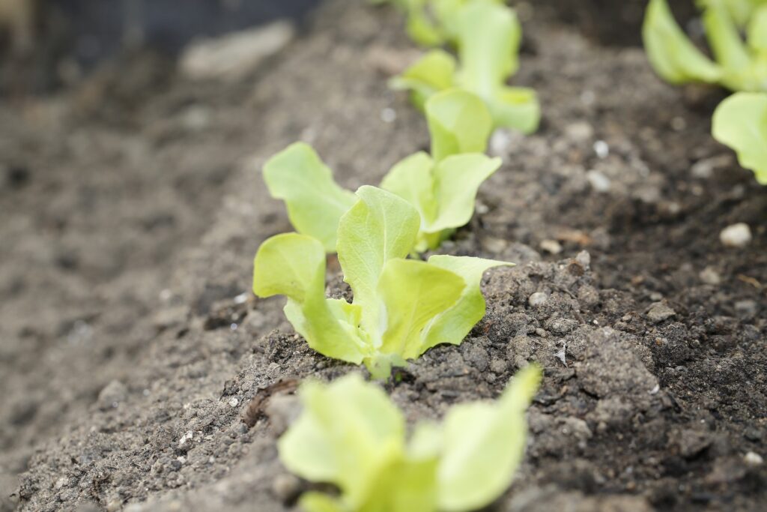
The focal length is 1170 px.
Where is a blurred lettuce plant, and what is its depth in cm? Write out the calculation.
Pixel: (406, 180)
Endpoints: (286, 205), (498, 159)
Apparent span = √((498 − 286)² + (205 − 159)²) = 217 px
True span ≈ 9.8 cm
Depth = focal length × true span ÷ apparent span = 1170 × 9.8 ÷ 217 = 52.8 cm
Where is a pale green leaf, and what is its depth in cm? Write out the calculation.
Pixel: (374, 247)
Endpoints: (374, 345), (383, 190)
Apparent span = √((383 − 374)² + (345 − 190)²) = 155 px
True span ≈ 6.2 cm
Depth = focal length × true span ÷ apparent span = 1170 × 6.2 ÷ 155 = 46.8 cm
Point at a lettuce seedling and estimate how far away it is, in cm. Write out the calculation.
Pixel: (377, 287)
Endpoints: (255, 268), (483, 306)
Apparent span = √((483 − 255)² + (306 − 268)²) = 231 px
True span ≈ 9.0 cm
Depth = focal length × true span ÷ apparent span = 1170 × 9.0 ÷ 231 = 45.6 cm
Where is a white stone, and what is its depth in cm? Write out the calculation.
Pixel: (234, 53)
Endpoints: (182, 70), (293, 31)
Apparent span = √((293 − 182)² + (70 − 31)²) = 118 px
True span ≈ 10.2 cm
Depth = focal length × true span ÷ apparent span = 1170 × 10.2 ÷ 118 = 101.1 cm
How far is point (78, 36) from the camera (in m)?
1.040
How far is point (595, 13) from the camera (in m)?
0.847
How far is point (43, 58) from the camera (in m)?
1.031
